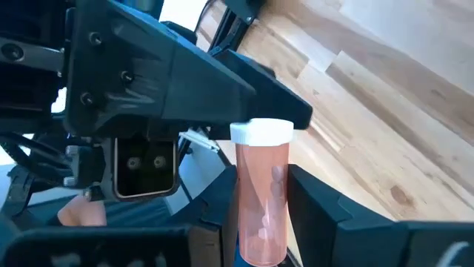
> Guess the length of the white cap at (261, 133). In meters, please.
It measures roughly 0.025 m.
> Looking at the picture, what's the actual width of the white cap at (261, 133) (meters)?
I'd put it at 0.011 m.
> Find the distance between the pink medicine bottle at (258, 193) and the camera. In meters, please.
Roughly 0.097 m from the viewpoint.
